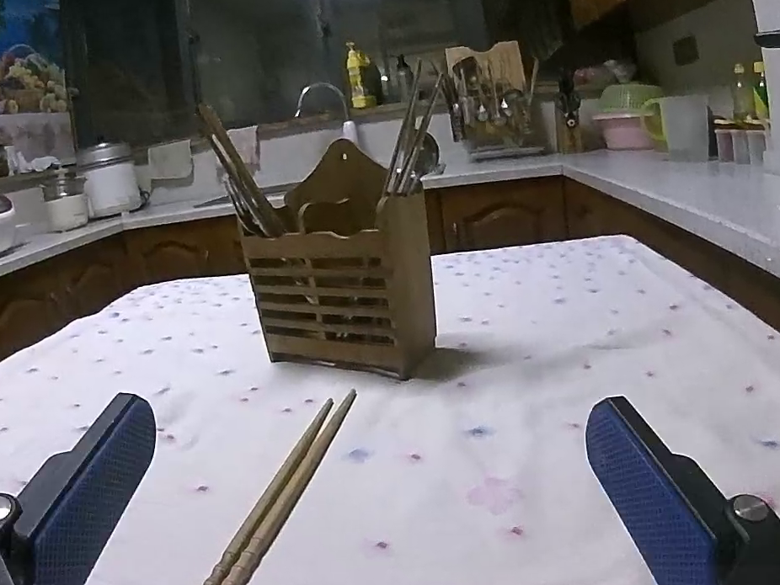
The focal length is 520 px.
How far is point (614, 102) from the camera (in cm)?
162.8
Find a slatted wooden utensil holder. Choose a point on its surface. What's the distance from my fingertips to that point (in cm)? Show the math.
Where the fingertips would meet: at (371, 390), depth ≈ 12.9 cm
Slatted wooden utensil holder: at (344, 287), depth ≈ 40.0 cm
Forward = object depth − fingertip depth = 40.0 − 12.9 = 27.1 cm
Right of the fingertips ≈ -1.8 cm
Down from the fingertips ≈ -0.6 cm
Total distance = √(forward² + right² + down²) = √(27.1² + (-1.8)² + (-0.6)²) = 27.2 cm
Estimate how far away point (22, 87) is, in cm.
192.6
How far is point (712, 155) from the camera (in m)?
1.046
